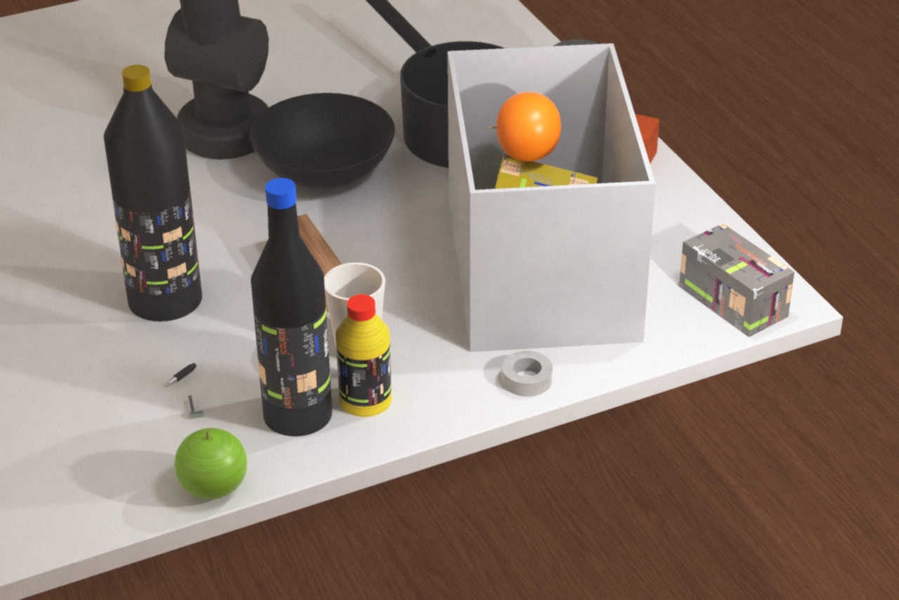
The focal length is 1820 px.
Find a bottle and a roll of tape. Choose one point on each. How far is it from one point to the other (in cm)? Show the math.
Bottle: at (363, 359), depth ≈ 194.0 cm
Roll of tape: at (524, 382), depth ≈ 200.5 cm
Gap across the image ≈ 17.6 cm
Depth gap = 200.5 - 194.0 = 6.5 cm
Straight-line distance = sqrt(gap across the image^2 + depth gap^2) = sqrt(17.6^2 + 6.5^2) = 18.8 cm
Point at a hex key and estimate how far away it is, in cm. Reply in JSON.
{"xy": [193, 409], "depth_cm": 199.3}
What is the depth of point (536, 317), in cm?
205.4
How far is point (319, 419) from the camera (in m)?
1.966
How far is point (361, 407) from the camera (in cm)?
198.3
